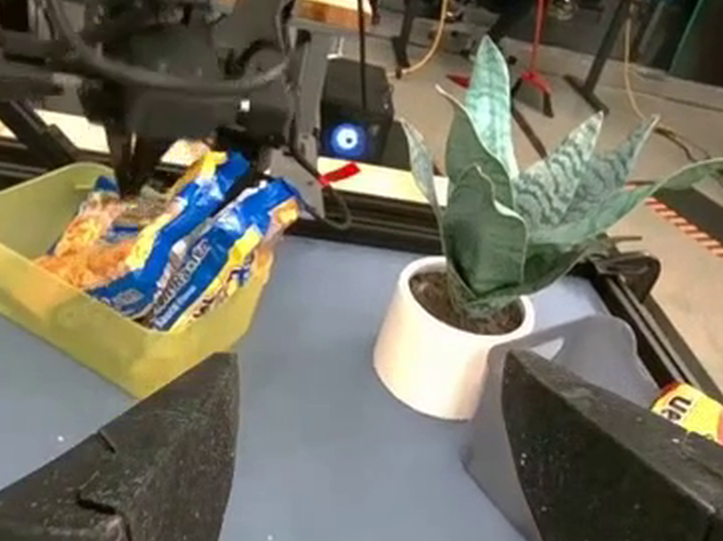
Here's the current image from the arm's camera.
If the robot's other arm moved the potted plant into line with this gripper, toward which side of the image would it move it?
left
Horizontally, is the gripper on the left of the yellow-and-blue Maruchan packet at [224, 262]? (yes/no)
no
